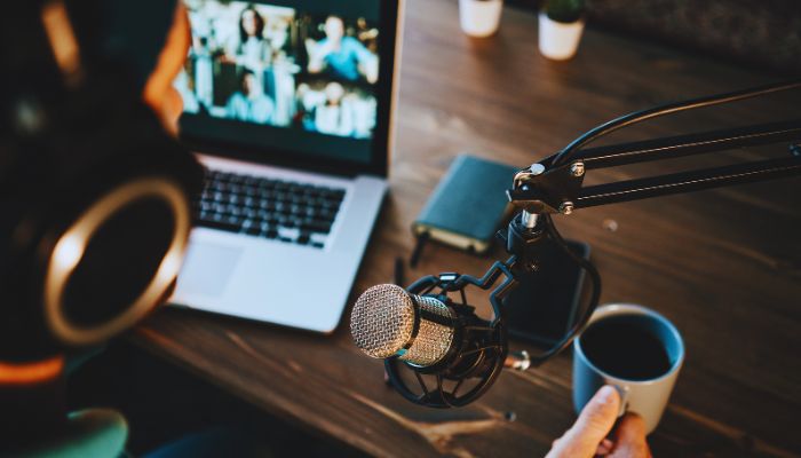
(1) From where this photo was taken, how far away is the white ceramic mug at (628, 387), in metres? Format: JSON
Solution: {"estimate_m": 0.927}
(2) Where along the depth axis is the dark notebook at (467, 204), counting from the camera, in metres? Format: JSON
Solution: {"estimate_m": 1.158}
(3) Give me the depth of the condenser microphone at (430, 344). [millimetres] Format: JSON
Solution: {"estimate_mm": 794}
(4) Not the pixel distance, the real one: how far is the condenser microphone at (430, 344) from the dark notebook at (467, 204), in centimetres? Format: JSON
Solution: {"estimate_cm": 38.3}
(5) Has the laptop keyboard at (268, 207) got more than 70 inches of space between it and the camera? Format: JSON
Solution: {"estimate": false}
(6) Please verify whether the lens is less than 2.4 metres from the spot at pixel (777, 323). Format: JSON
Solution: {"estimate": true}
